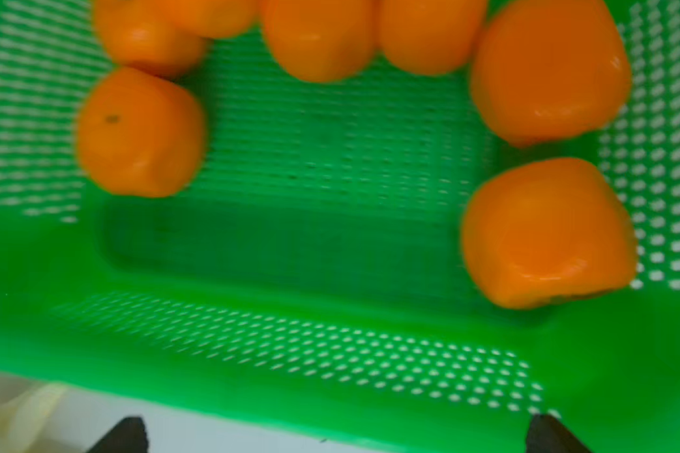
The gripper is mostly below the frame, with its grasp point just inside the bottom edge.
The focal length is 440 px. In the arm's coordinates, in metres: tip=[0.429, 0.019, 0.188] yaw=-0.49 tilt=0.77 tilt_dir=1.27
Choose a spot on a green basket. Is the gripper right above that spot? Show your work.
Green basket: pixel (338, 341)
Where the gripper would land: (367, 399)
Gap right in the picture ≈ -0.021 m
Gap up in the picture ≈ 0.020 m
Picture right, in the arm's axes = (cos(yaw), sin(yaw)) = (cos(-0.49), sin(-0.49)) = (0.882, -0.471)
Picture up, in the arm's axes = (-sin(yaw), cos(yaw)) = (0.471, 0.882)
Move = gap right × picture right + gap up × picture up = -0.021 × (0.882, -0.471) + 0.020 × (0.471, 0.882) = (-0.009, 0.028) m
New position = tip + move = (0.429, 0.019) + (-0.009, 0.028) = (0.420, 0.047) m
Distance to move = √((-0.009)² + 0.028²) = 0.029 m
Lined up (within 0.02 m)? 0.029 ≥ 0.02, so no
